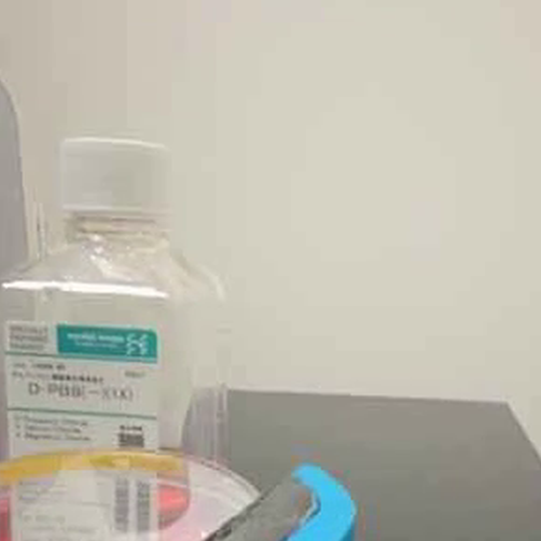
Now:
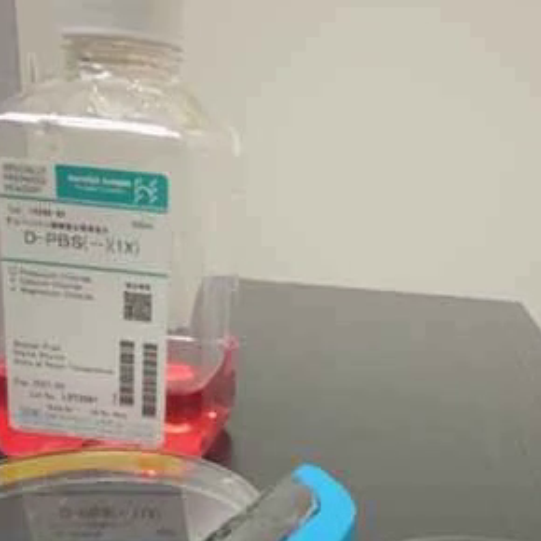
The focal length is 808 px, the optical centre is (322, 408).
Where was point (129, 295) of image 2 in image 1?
[123, 436]
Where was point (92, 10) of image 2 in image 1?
[89, 191]
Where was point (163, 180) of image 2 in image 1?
[152, 334]
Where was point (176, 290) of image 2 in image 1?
[164, 430]
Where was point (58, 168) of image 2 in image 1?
[59, 328]
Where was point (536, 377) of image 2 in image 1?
[516, 483]
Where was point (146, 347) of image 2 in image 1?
[139, 483]
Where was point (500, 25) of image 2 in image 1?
[473, 146]
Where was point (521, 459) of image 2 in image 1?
out of view
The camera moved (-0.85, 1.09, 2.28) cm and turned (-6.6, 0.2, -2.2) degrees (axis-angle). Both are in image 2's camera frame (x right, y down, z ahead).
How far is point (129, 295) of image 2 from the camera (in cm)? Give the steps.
Same point in image 1: (123, 436)
Lens distortion: small
Corrected for the turn = (123, 436) rotated by (6.6, -0.2, 2.2) degrees = (120, 335)
Shift in y = 335 - 295 = 40 px
Pixels from centre = 335 - 408 = -73 px
Depth = (focal length × move down - pixels from centre × move ahead) / shift = (808 × 1.09 - (-73) × 2.28) / 40 = (880.72 - (-166.44)) / 40 = 1047.16 / 40 = 26.2 cm
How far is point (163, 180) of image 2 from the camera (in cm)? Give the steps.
Same point in image 1: (152, 334)
Lens distortion: small
Corrected for the turn = (152, 334) rotated by (6.6, -0.2, 2.2) degrees = (151, 232)
Shift in y = 232 - 180 = 52 px
Pixels from centre = 232 - 408 = -176 px
Depth = (focal length × move down - pixels from centre × move ahead) / shift = (808 × 1.09 - (-176) × 2.28) / 52 = (880.72 - (-401.28)) / 52 = 1282 / 52 = 24.7 cm
